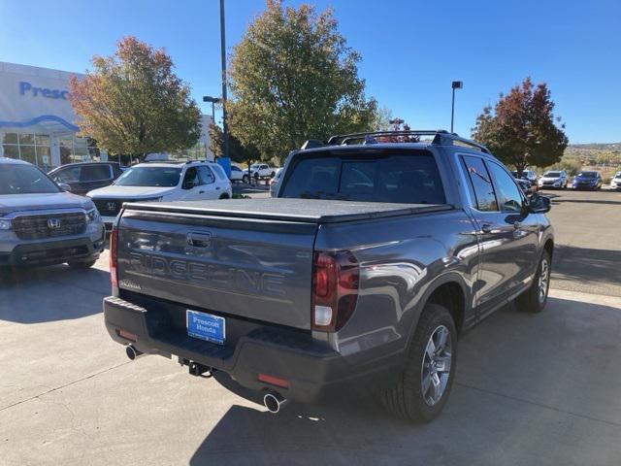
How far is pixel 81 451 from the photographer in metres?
2.99

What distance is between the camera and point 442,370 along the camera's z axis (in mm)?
3422

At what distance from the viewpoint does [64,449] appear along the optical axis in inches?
119

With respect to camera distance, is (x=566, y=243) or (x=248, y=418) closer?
(x=248, y=418)

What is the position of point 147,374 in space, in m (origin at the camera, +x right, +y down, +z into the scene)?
(-1.36, 1.18, 4.09)

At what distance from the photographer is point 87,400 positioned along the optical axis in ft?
11.9

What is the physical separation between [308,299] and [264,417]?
4.38ft

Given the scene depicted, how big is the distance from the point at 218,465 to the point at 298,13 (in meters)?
10.4

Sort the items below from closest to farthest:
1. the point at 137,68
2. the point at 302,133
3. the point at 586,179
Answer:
the point at 302,133 < the point at 137,68 < the point at 586,179

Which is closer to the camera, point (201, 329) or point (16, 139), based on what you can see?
point (201, 329)

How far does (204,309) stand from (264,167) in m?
43.0

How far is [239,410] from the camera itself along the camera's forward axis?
11.5 ft

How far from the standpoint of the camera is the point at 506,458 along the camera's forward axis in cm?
293

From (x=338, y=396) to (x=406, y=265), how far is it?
0.83 metres

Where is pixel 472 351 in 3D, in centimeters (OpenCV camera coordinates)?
(152, 112, 460)

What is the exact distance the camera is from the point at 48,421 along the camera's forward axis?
11.0 ft

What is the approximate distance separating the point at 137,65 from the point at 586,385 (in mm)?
20363

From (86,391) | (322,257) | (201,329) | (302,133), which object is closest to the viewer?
(322,257)

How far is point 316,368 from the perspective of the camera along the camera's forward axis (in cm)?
244

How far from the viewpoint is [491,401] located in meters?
3.64

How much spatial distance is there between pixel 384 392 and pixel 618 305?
454 cm

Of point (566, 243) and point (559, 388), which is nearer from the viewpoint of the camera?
point (559, 388)

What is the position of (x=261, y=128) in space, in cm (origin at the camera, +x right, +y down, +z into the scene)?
(-116, -248, 1159)
